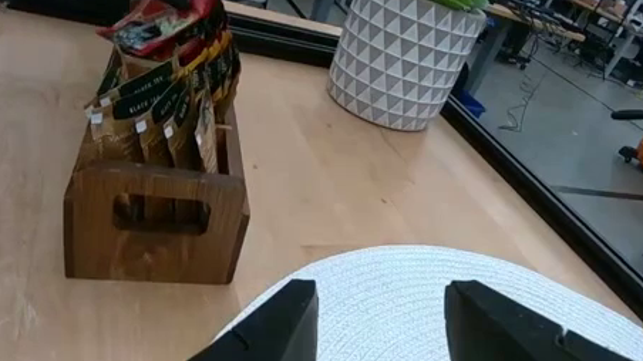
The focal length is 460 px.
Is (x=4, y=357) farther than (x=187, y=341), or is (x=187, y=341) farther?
(x=187, y=341)

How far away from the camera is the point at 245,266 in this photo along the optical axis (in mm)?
253

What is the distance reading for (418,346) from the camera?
0.239 meters

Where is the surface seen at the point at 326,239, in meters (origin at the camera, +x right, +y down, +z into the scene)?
(0.003, 0.038, 0.294)

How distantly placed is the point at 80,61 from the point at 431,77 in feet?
1.013

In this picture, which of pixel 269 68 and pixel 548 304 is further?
pixel 269 68

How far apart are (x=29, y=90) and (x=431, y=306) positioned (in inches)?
12.28

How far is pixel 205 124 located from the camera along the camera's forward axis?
8.29 inches

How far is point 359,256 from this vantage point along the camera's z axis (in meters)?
0.286

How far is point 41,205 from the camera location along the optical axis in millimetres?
246

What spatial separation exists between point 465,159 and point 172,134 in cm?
34.5

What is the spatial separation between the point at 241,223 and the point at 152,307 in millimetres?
57

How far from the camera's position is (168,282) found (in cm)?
22.7

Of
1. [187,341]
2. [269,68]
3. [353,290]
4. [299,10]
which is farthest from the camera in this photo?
[299,10]

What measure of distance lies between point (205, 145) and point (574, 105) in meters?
4.774

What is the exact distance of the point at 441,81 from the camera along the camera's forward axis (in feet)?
1.479

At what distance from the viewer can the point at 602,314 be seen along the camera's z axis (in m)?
0.310

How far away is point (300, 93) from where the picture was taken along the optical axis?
48.0 centimetres

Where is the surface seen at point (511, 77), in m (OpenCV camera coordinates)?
(1.809, -0.976, 4.362)

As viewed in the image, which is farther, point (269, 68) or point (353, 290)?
point (269, 68)

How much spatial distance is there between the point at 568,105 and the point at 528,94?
45.0cm

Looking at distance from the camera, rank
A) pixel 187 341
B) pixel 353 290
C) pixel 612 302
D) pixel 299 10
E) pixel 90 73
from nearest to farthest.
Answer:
pixel 187 341 → pixel 353 290 → pixel 612 302 → pixel 90 73 → pixel 299 10

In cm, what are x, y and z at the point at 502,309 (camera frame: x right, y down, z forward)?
(3.3, 2.3, 8.0)
